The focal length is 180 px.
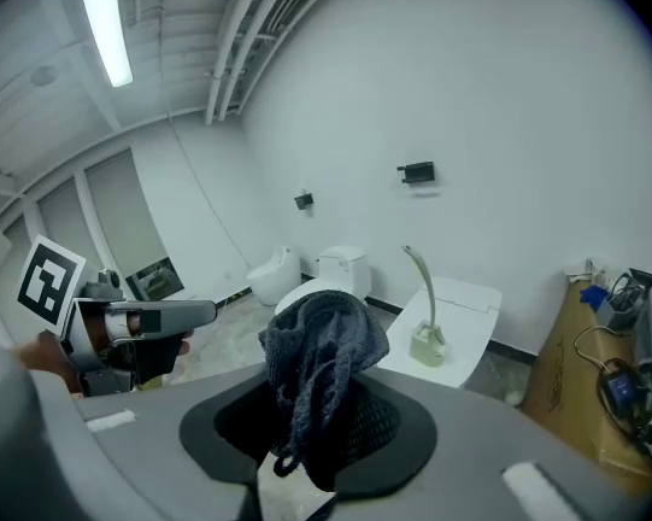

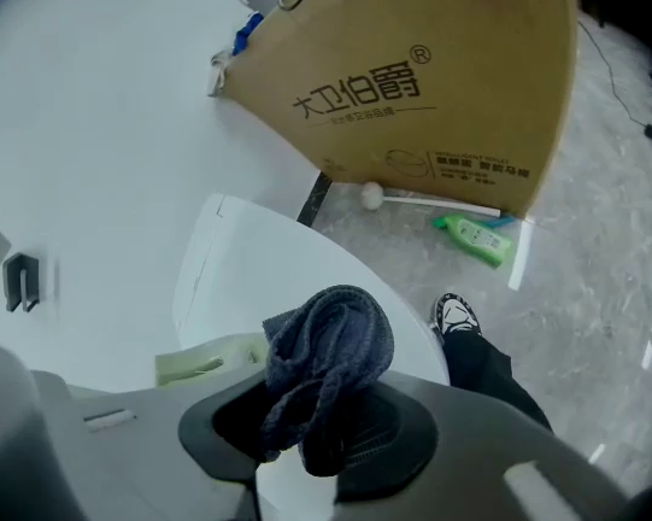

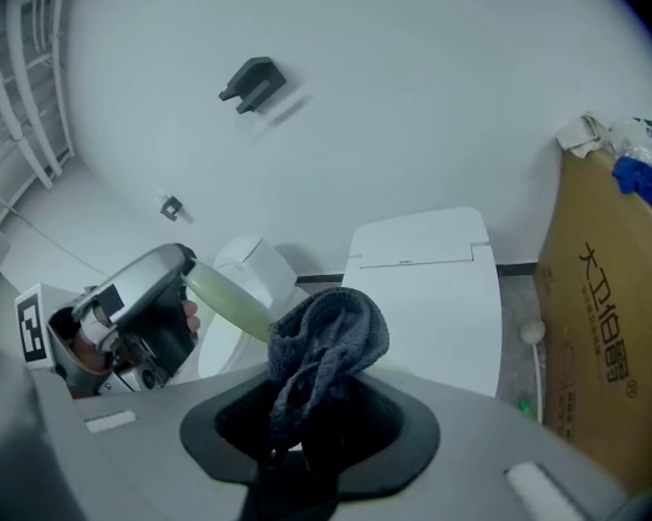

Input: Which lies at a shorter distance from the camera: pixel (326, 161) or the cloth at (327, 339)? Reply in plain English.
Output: Of pixel (326, 161) and the cloth at (327, 339), the shallower in depth is the cloth at (327, 339).
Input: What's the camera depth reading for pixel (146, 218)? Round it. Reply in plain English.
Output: The image puts pixel (146, 218) at a depth of 1.5 meters.
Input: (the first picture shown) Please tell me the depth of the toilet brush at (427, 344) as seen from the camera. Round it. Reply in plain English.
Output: The camera is separated from the toilet brush at (427, 344) by 0.5 meters.
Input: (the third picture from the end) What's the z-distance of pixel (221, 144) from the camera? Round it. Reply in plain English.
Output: By my estimate, pixel (221, 144) is 2.1 meters from the camera.
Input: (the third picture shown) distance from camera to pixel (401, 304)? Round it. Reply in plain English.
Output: Pixel (401, 304) has a depth from the camera of 0.4 meters.
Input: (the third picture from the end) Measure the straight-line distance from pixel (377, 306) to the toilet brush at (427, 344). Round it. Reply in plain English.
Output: Taking depth into account, pixel (377, 306) and the toilet brush at (427, 344) are 1.2 meters apart.
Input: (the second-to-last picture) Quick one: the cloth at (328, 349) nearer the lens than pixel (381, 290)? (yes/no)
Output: Yes
